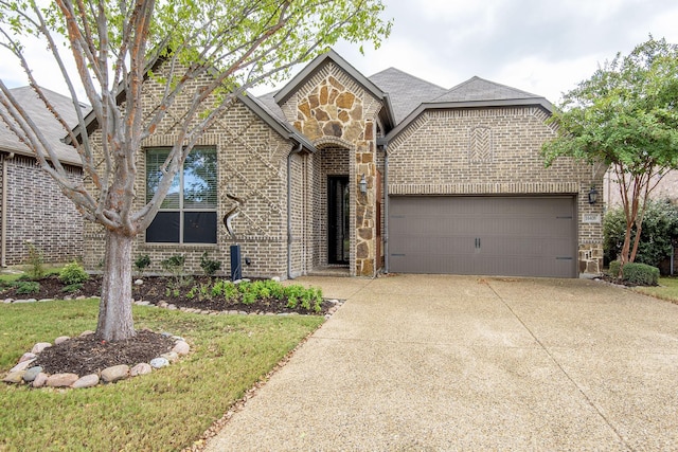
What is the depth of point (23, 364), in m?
3.535
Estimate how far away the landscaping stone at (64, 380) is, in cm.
324.8
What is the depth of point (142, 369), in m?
3.500
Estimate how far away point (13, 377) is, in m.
3.354
